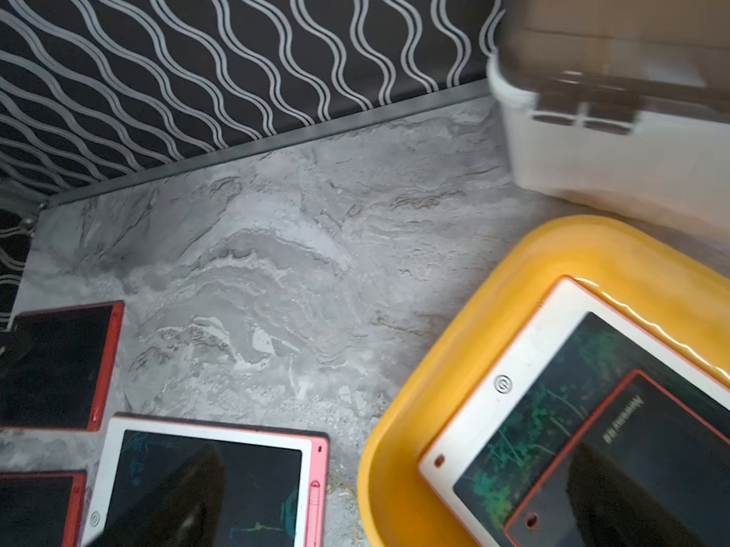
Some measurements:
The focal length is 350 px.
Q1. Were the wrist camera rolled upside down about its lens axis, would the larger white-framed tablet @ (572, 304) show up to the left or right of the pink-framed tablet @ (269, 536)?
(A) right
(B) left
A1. (B)

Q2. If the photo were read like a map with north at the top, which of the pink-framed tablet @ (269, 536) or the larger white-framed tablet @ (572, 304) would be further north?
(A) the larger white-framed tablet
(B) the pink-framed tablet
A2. (A)

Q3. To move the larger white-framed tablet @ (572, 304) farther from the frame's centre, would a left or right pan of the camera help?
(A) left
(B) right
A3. (A)

